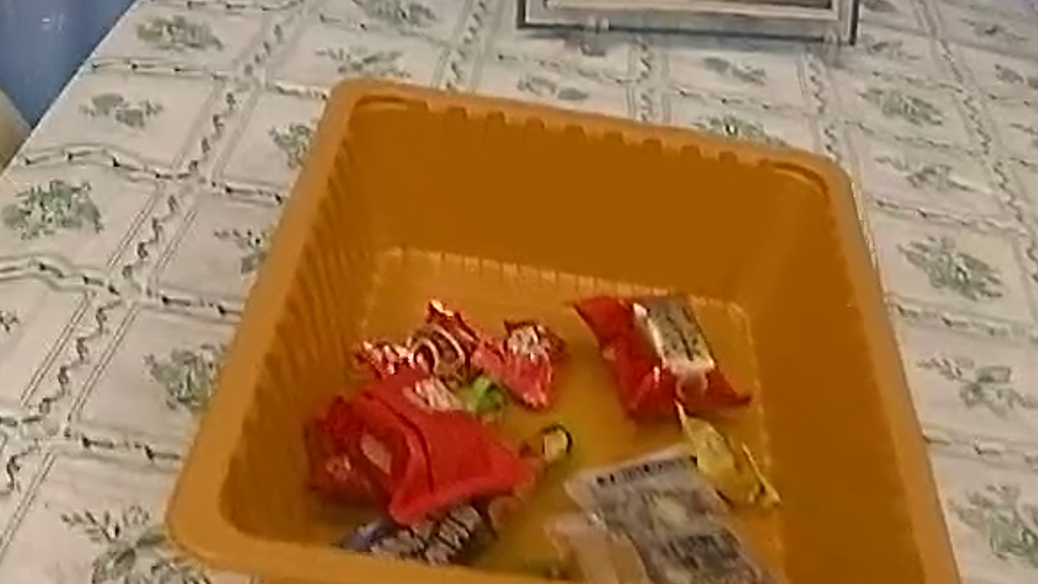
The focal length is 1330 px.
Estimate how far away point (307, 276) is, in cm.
44.1
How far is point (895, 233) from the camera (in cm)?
62.3
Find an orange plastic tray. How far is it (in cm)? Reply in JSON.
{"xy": [511, 210], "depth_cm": 54.7}
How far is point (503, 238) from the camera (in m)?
0.55
